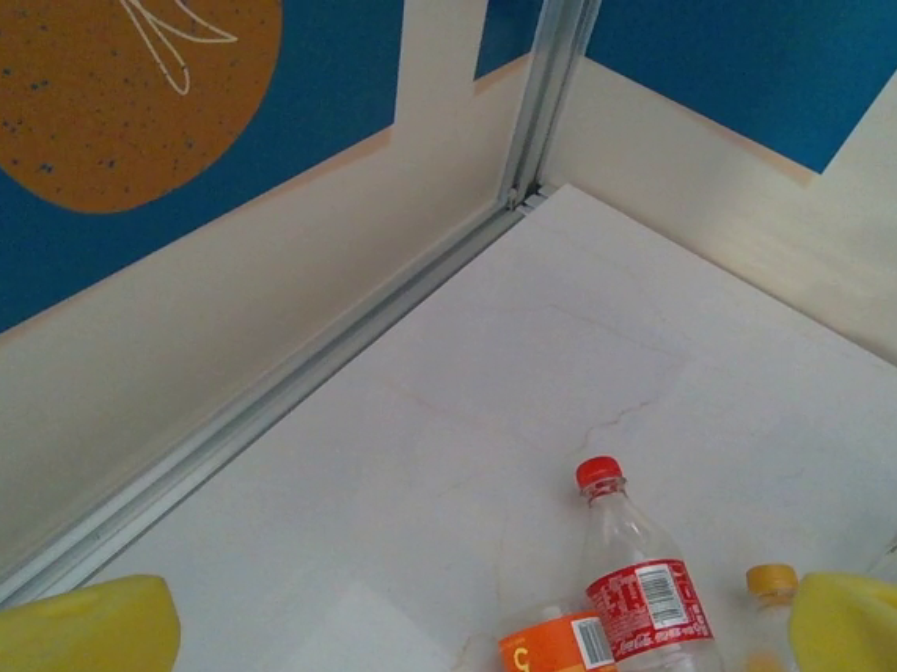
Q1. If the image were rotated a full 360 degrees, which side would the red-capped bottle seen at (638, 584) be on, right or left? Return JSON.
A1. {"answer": "right"}

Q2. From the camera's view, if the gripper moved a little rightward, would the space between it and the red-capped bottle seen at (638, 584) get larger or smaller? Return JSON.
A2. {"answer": "smaller"}

